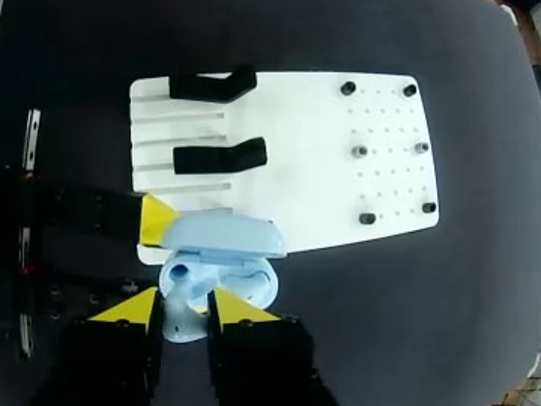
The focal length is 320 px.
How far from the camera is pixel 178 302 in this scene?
0.109 m

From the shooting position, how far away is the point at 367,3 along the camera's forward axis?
313 millimetres

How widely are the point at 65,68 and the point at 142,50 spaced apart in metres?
0.077

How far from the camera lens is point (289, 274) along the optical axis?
271 millimetres

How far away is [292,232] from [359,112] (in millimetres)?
132

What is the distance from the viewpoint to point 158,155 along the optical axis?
0.244m

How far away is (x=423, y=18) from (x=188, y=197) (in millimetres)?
372

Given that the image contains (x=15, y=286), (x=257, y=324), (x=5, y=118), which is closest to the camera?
(x=257, y=324)

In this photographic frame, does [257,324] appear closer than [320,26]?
Yes

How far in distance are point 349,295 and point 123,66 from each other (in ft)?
0.967

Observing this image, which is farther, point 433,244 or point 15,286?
point 433,244

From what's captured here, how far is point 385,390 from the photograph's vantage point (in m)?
0.296

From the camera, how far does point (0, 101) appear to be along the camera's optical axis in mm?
212

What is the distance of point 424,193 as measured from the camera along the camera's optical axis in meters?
0.306

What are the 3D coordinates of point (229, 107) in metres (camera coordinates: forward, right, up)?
(0.260, -0.033, 0.081)

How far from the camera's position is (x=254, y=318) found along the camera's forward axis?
93 millimetres

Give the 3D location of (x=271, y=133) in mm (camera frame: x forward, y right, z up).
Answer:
(268, 2, 59)

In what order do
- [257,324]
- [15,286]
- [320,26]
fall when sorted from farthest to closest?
1. [320,26]
2. [15,286]
3. [257,324]

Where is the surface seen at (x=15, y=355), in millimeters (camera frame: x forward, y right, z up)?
(205, -229, -157)

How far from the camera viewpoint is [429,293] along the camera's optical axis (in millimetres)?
310

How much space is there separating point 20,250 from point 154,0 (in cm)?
26.7

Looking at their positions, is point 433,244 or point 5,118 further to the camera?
point 433,244

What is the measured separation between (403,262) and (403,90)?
174 millimetres
